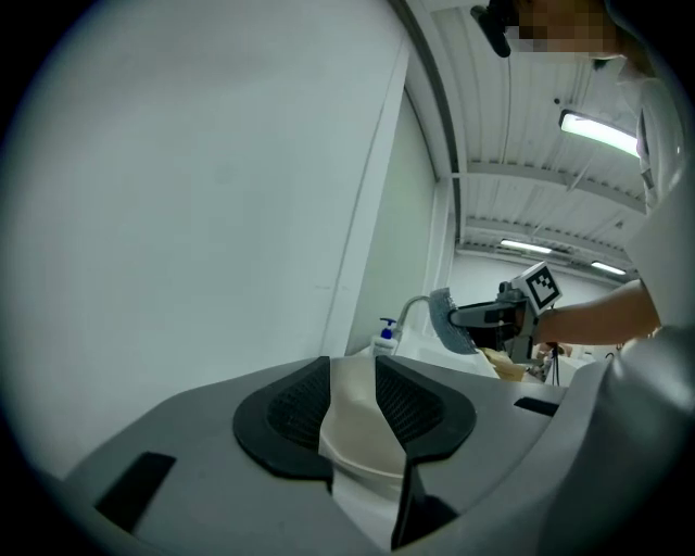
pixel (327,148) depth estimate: 24.9 centimetres
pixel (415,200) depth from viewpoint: 110.3 centimetres
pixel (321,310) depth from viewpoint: 31.6 centimetres
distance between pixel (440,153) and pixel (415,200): 91.7 centimetres
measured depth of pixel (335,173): 27.7 centimetres
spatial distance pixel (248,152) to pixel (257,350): 27.5 centimetres
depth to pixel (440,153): 135.7 centimetres
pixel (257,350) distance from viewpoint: 21.9 centimetres
